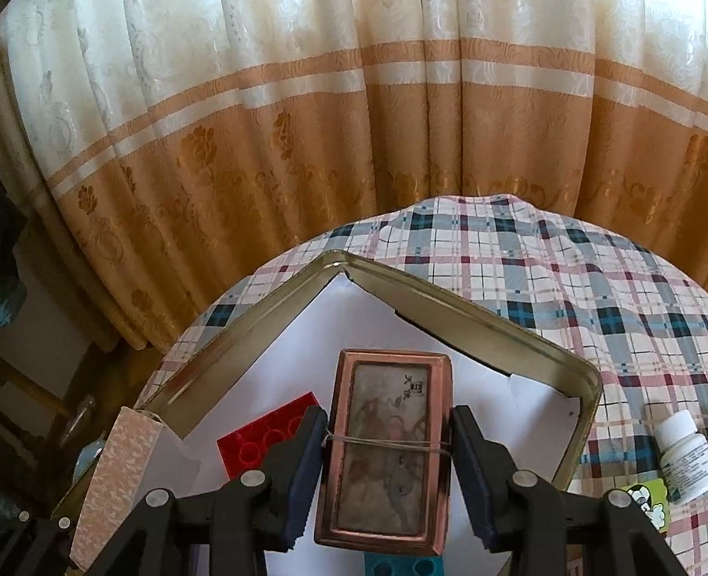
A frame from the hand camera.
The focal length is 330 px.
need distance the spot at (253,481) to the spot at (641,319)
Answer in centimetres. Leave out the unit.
28.9

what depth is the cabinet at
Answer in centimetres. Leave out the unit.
no cabinet in this image

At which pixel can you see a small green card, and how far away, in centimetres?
(648,497), 9.1cm

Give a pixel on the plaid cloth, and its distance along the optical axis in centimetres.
(572,280), 23.6cm

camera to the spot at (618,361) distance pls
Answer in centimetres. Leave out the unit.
17.8

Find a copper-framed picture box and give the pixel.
(388,443)

